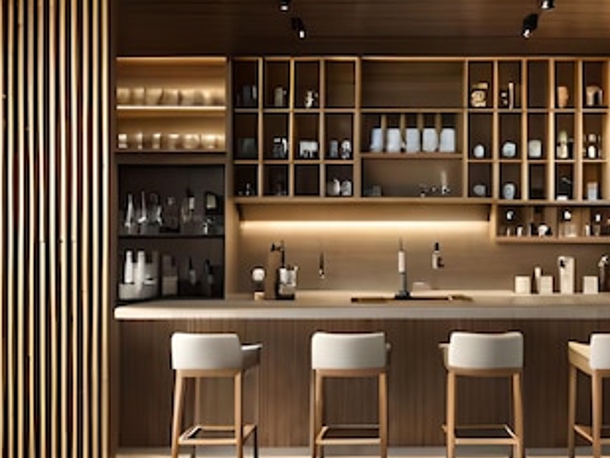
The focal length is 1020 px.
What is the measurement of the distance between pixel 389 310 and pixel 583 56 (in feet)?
11.3

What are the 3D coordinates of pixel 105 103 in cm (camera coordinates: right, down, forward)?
(-110, -70, 579)

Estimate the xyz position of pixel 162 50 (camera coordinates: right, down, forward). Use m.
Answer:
(-1.18, -1.50, 8.67)

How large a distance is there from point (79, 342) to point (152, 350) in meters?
0.96

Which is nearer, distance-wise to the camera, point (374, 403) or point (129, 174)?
point (374, 403)

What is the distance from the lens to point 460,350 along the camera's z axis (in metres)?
5.64

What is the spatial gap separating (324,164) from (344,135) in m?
0.40

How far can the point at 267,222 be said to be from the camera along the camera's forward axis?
353 inches

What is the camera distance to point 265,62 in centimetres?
876

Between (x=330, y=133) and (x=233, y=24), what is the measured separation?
153 cm

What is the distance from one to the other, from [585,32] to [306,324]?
3198 millimetres

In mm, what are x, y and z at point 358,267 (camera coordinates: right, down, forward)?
(469, 336, 8931)

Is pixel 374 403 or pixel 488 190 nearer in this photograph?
pixel 374 403

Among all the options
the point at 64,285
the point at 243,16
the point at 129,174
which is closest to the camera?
the point at 64,285

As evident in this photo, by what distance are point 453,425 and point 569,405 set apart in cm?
93

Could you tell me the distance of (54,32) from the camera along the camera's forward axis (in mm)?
5826

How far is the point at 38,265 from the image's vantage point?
582 centimetres

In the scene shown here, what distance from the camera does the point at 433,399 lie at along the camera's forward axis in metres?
6.57

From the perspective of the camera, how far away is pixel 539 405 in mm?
6509

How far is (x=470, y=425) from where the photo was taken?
6572 mm

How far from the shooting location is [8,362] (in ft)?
19.1

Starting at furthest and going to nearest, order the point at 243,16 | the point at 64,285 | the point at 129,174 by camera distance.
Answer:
the point at 129,174
the point at 243,16
the point at 64,285

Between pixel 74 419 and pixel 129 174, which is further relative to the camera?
pixel 129 174
